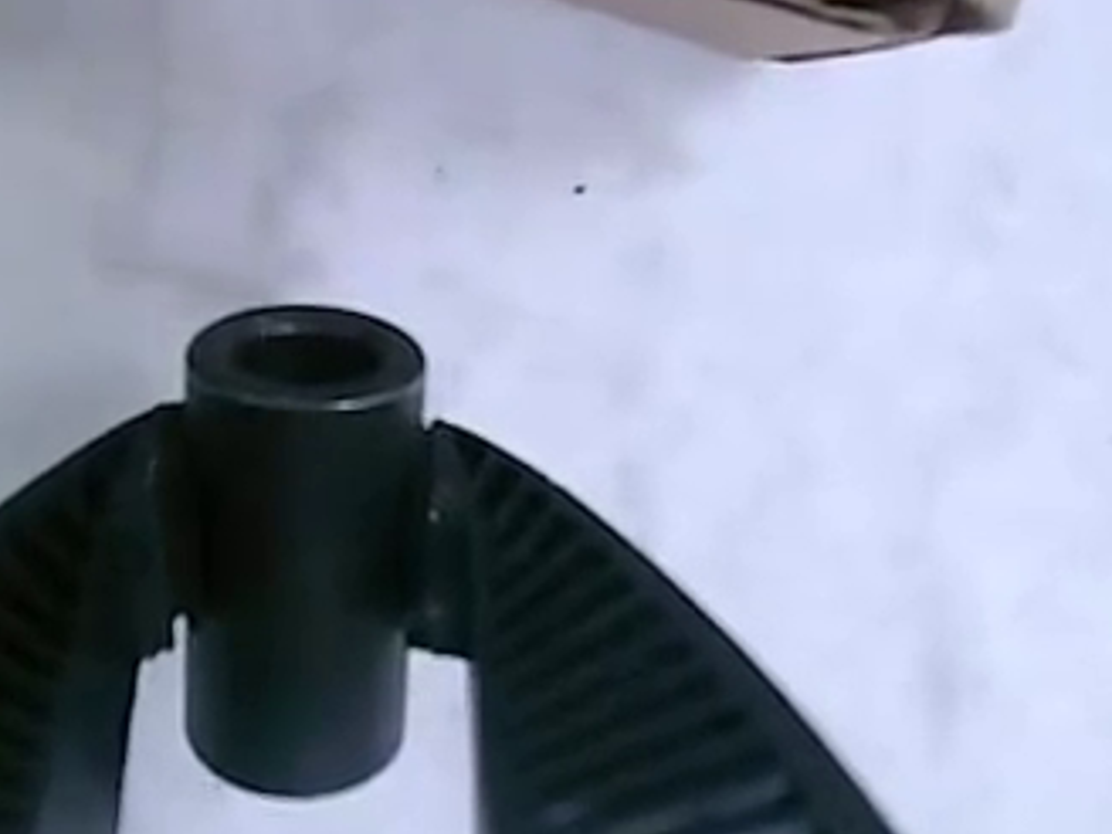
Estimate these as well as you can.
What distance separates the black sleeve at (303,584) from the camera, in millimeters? Roughly 121 mm from the viewpoint.
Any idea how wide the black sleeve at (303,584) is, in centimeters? 1.9 cm wide.
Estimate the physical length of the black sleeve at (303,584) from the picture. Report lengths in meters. Approximately 0.040 m.
